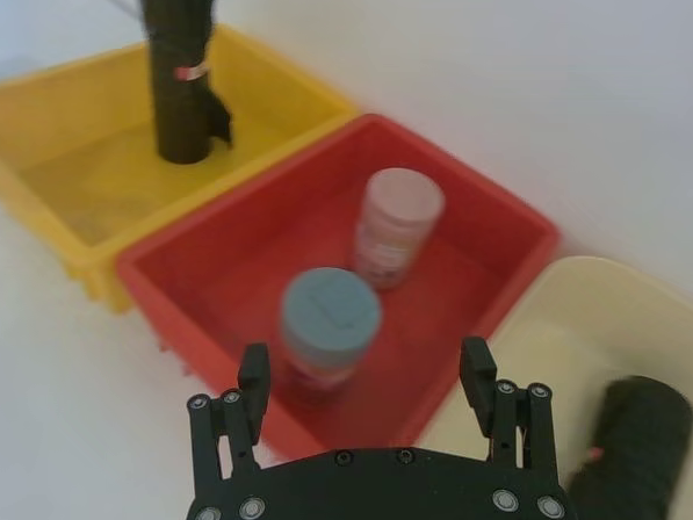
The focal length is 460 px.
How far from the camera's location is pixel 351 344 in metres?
0.22

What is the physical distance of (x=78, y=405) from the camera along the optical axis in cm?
26.1

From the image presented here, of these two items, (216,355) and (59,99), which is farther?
(59,99)

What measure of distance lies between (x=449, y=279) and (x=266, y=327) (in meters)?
0.15

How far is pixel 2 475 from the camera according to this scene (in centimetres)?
23.8

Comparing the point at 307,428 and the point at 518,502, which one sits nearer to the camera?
the point at 518,502

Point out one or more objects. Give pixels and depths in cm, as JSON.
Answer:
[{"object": "pink jar", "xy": [399, 223], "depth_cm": 28.4}, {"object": "blue-lidded jar", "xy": [330, 324], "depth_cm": 22.3}]

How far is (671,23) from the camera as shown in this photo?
226 mm

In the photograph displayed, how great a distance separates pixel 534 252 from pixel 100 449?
0.948 ft

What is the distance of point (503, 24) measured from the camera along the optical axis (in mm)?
280

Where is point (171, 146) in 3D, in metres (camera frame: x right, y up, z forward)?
(-0.143, 0.093, 0.371)

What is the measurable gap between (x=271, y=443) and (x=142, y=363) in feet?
0.40

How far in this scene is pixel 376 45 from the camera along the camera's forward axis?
349 mm

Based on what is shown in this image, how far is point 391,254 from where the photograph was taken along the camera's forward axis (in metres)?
0.31

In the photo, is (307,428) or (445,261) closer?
(307,428)

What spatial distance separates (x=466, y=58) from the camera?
309 mm

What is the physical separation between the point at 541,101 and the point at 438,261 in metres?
0.14

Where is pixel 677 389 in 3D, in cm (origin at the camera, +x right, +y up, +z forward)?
(22.6, -8.8, 30.9)
